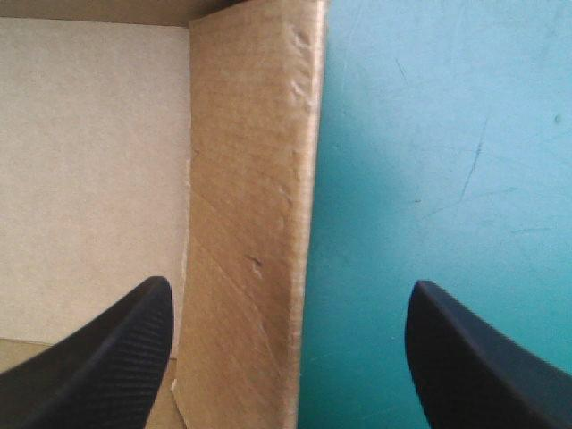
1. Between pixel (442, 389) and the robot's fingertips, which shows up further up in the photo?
The robot's fingertips.
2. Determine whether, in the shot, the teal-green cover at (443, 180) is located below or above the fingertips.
Above.
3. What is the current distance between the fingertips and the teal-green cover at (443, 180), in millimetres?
124 mm.
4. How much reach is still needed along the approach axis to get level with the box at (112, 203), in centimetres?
11.2 cm.
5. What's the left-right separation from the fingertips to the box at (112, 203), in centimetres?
Left 9.2 cm.
